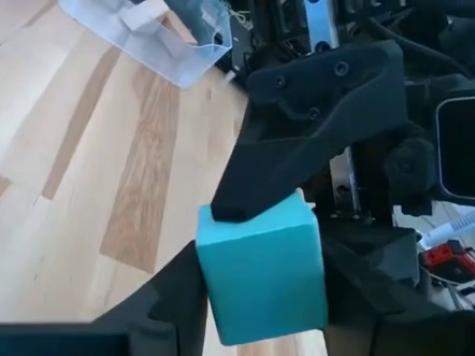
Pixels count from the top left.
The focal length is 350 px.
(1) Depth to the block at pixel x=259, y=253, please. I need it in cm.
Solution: I'd estimate 8.5 cm.
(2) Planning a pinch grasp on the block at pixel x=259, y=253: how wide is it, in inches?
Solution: I'd say 1.1 in.
